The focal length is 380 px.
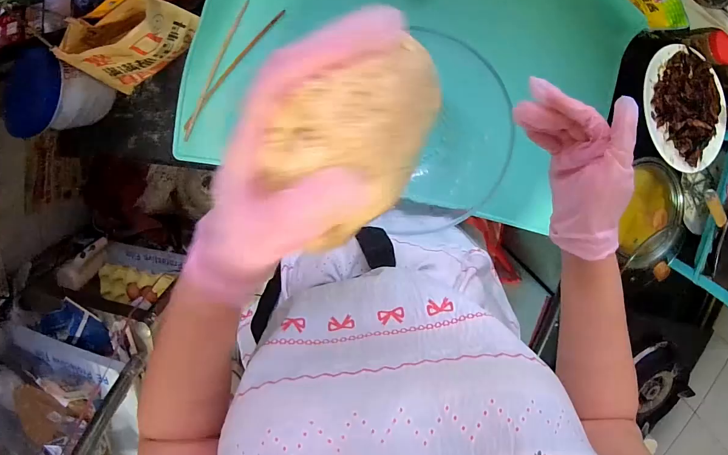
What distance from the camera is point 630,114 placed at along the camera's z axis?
231 millimetres

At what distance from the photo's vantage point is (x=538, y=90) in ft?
0.860

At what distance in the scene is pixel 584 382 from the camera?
277 mm

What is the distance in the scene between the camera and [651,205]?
54.7 cm

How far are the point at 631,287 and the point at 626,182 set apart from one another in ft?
1.555

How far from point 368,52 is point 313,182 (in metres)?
0.058

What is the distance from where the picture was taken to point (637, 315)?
61.4cm

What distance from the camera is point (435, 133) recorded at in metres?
0.549

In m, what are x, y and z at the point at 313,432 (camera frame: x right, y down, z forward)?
(-0.031, 0.114, 0.187)

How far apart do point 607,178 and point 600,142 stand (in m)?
0.040

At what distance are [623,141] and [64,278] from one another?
1.026 metres

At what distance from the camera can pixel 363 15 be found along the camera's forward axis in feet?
0.472

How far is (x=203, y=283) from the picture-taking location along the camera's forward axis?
19.9 cm

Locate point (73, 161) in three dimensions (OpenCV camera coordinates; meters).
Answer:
(-0.882, -0.228, 0.865)

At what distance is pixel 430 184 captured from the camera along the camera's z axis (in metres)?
0.545

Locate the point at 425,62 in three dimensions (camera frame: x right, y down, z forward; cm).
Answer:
(2.7, -7.8, 16.2)

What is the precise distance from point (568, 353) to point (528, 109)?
0.744 feet
